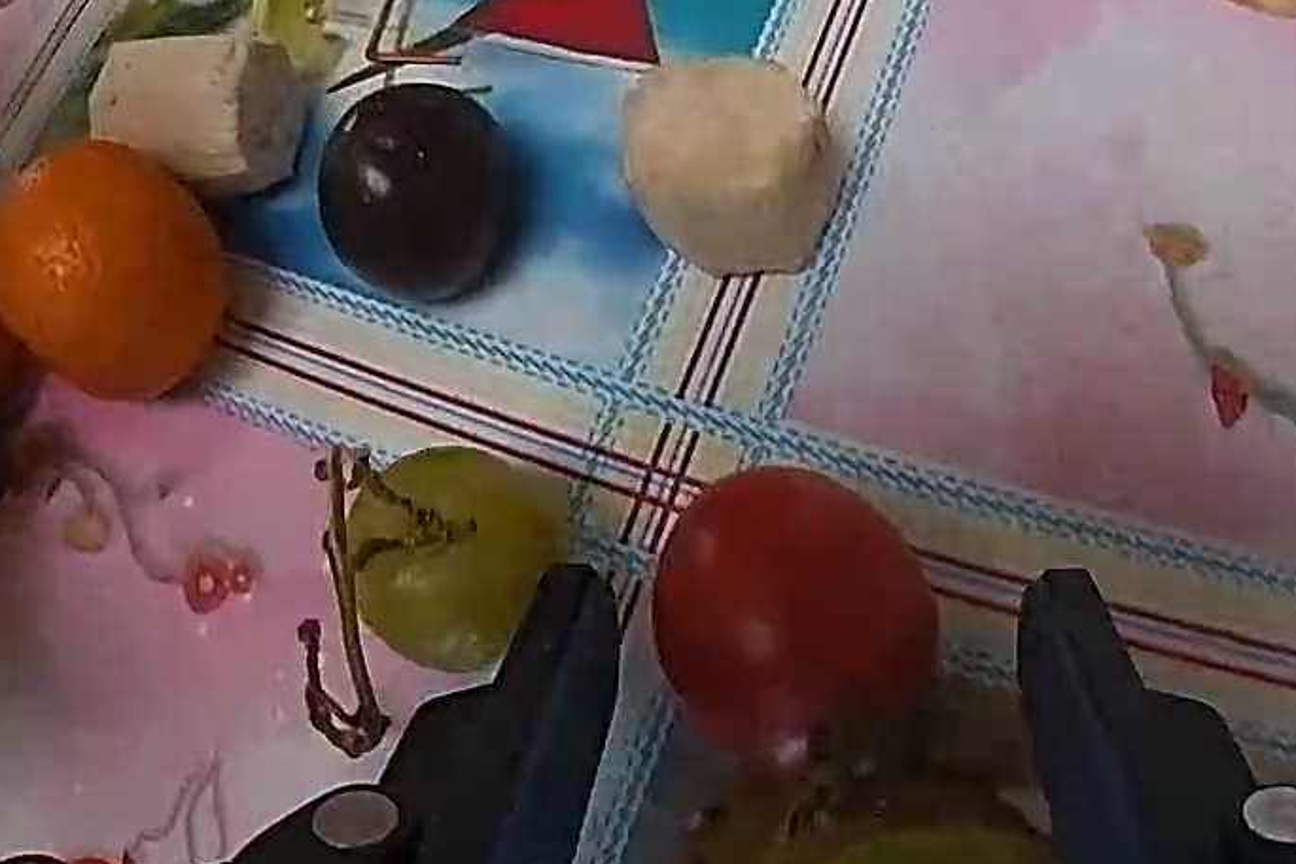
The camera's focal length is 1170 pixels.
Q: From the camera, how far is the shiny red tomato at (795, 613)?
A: ~10.1 centimeters
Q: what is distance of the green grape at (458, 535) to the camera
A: ~12.1 centimeters
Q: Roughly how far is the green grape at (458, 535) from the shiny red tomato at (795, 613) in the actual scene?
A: ~4.2 centimeters
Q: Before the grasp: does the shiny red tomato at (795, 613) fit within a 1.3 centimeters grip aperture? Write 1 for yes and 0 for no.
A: 0
